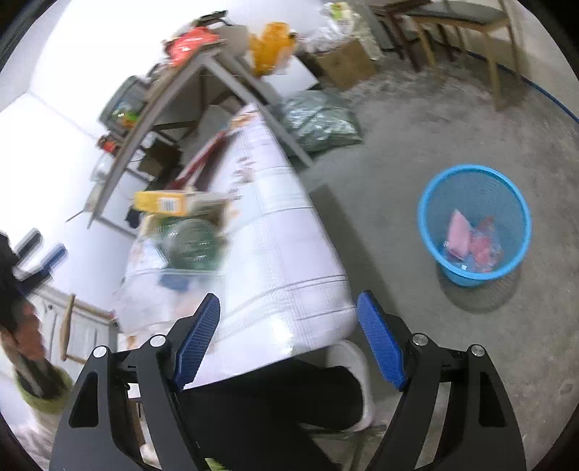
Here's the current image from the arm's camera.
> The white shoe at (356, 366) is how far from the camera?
479mm
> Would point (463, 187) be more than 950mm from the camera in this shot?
No
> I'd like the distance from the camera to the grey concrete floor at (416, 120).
718mm
